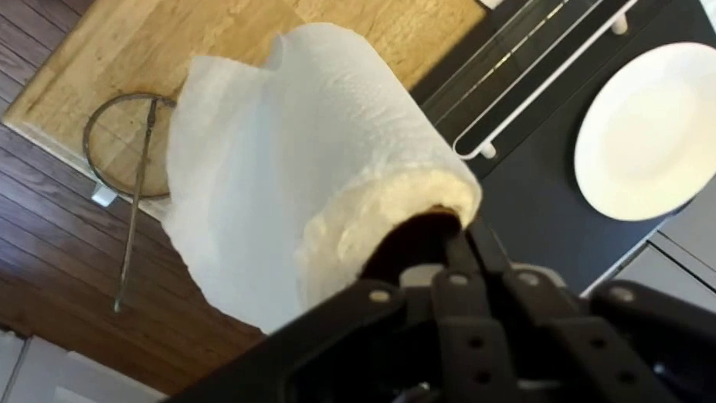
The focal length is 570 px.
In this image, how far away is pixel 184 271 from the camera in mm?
1757

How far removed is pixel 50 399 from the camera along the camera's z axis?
5.322ft

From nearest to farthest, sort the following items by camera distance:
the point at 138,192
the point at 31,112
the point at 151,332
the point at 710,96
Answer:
the point at 710,96, the point at 31,112, the point at 138,192, the point at 151,332

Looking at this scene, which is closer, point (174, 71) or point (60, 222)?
point (174, 71)

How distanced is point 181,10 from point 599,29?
400 mm

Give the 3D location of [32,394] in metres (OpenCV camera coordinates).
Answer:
(-0.905, 0.535, 1.593)

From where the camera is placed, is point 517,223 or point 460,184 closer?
point 460,184

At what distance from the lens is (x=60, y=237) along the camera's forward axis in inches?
63.30

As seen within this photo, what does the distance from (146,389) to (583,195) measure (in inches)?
69.52

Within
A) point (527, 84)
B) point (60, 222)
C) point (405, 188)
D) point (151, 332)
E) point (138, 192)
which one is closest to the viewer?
point (405, 188)

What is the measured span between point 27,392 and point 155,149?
1313 millimetres

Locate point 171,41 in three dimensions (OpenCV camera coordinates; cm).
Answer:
(-19.4, -16.7, 58.7)

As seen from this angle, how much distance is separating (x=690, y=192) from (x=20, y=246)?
1641mm

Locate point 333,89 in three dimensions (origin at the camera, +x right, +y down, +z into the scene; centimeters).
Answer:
(-0.8, -3.9, 19.4)

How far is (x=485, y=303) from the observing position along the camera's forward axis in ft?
0.39

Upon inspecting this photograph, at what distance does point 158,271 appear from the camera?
1.74m

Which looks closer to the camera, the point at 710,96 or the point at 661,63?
the point at 661,63

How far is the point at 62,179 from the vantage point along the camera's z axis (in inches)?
60.44

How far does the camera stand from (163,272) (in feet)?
5.71

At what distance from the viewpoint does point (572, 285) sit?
1.963ft

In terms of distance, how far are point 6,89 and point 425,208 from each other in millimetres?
1554

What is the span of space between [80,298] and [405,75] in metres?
1.44

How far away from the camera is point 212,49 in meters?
0.60
